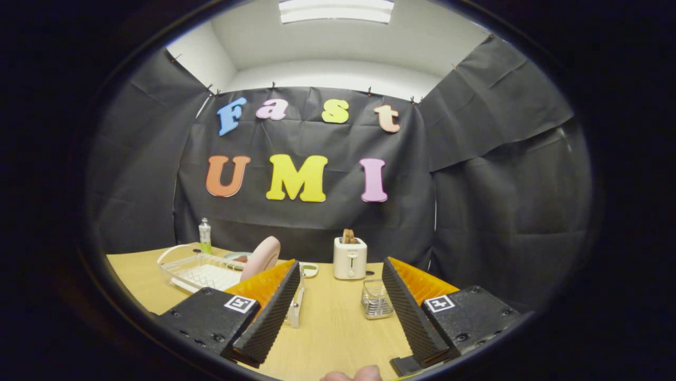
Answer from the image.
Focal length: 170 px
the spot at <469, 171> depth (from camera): 72.9cm
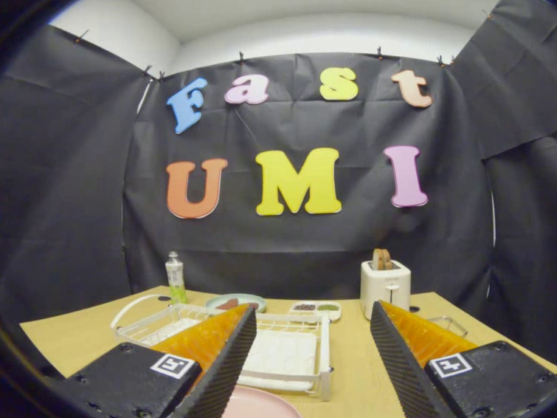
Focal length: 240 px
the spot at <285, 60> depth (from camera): 107.8cm
